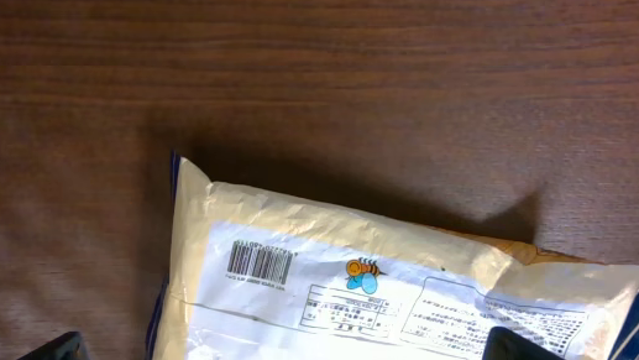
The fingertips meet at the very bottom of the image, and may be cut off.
Does the barcode lie closer than 2 inches to the tips of the claw? Reply YES or NO.
Answer: NO
